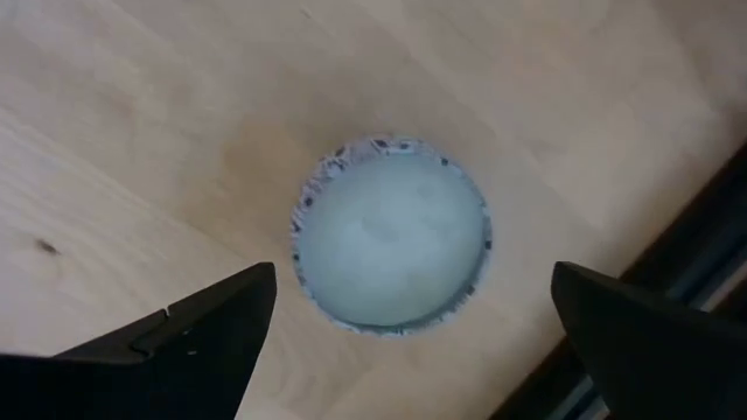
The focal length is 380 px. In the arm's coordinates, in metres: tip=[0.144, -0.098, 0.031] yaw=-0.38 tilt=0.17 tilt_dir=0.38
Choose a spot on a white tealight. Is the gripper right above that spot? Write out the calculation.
White tealight: at (390, 240)
Going straight down, the gripper lands at: (407, 266)
Gap right in the picture: about -0.006 m
Gap up in the picture: about 0.009 m
Picture right, in the arm's axes = (cos(yaw), sin(yaw)) = (cos(-0.38), sin(-0.38)) = (0.929, -0.371)
Picture up, in the arm's axes = (-sin(yaw), cos(yaw)) = (0.371, 0.929)
Move = gap right * picture right + gap up * picture up = -0.006 * (0.929, -0.371) + 0.009 * (0.371, 0.929) = (-0.002, 0.011) m
Goal = tip + move = (0.144, -0.098) + (-0.002, 0.011) = (0.142, -0.087) m
Length of the move = sqrt((-0.002)^2 + 0.011^2) = 0.011 m
Lined up (within 0.02 m)? 0.011 < 0.02, so yes
